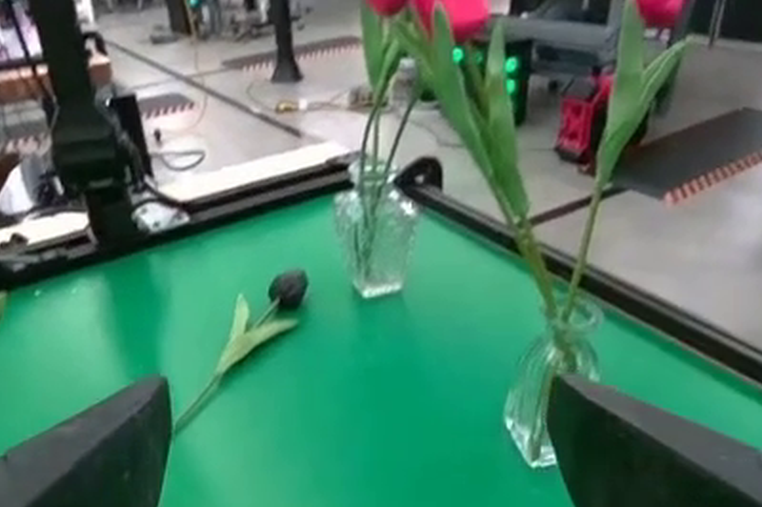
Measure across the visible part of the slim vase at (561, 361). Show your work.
Physical size ≈ 11.8 cm
Edges: (519, 450), (591, 302)
Size in the image = sqrt((591 - 519)^2 + (450 - 302)^2) = 165 px
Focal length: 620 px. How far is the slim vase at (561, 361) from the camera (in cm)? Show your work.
Depth = focal length * physical size / size in the image = 620 * 11.8 / 165 = 44.3 cm
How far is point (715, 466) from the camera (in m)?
0.072
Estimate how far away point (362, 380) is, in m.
0.542
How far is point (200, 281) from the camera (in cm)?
71.1
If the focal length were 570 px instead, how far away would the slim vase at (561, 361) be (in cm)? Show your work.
Depth = focal length * physical size / size in the image = 570 * 11.8 / 165 = 40.8 cm
